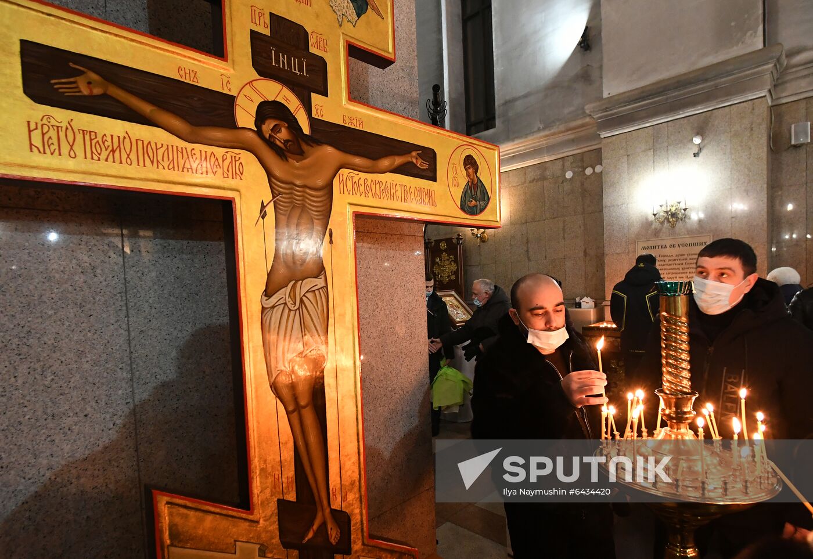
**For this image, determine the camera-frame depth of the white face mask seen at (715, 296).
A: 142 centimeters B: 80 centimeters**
A

